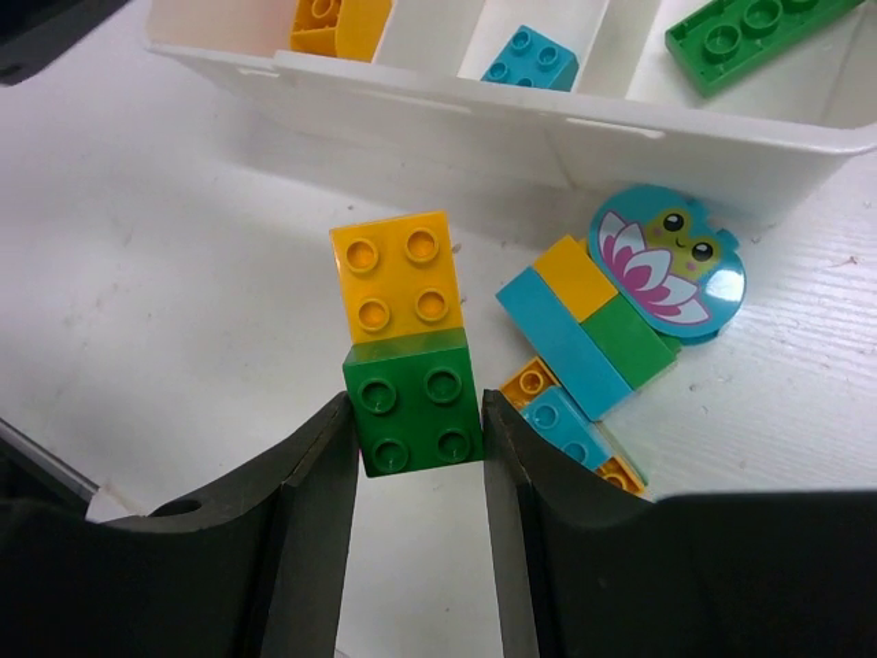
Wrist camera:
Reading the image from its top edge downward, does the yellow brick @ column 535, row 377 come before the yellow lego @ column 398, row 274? no
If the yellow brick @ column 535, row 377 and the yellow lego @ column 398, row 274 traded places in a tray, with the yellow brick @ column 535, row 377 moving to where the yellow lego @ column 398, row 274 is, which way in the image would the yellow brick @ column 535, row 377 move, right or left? left
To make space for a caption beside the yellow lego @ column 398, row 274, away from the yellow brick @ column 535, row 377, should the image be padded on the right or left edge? left
